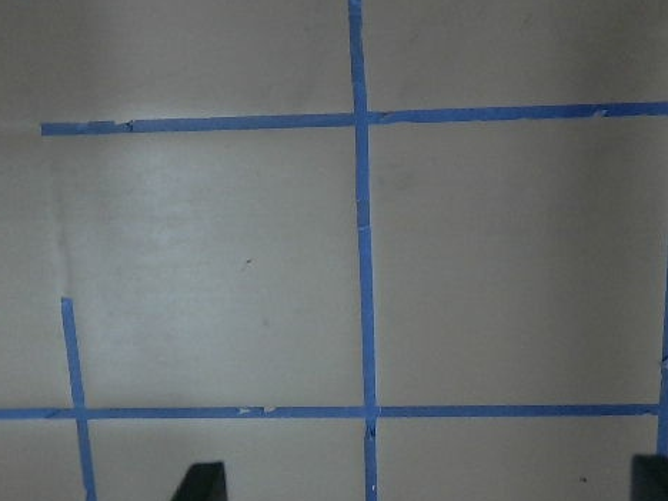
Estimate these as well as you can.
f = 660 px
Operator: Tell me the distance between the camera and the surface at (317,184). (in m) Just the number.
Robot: 0.52
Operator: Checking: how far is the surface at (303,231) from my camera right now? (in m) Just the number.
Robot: 0.52
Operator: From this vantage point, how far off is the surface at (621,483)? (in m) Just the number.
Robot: 0.54
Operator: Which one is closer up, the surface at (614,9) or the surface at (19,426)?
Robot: surface at (614,9)
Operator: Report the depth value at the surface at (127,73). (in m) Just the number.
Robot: 0.51
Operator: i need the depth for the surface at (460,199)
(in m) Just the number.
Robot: 0.51
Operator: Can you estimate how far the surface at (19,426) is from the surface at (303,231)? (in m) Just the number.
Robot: 0.30
